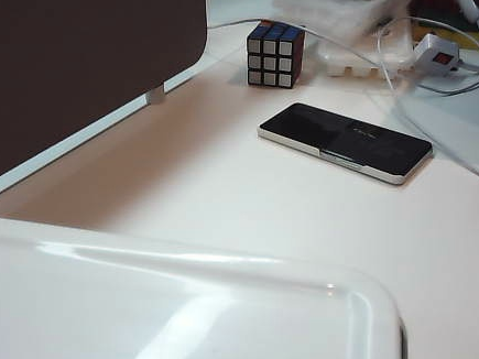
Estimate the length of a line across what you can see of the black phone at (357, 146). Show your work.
Physical size ≈ 15.7 cm
Opposite edges: (270, 119), (418, 165)
Apparent size = √((418 - 270)² + (165 - 119)²) = 155 px
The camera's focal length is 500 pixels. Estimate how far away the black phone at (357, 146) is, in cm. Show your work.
Distance from the camera = focal length · physical size / apparent size = 500 · 15.7 / 155 = 50.6 cm
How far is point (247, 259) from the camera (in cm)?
15.8
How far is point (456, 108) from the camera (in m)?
0.548
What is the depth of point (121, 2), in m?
0.460
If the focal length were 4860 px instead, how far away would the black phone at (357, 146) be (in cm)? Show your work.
Distance from the camera = focal length · physical size / apparent size = 4860 · 15.7 / 155 = 492.3 cm
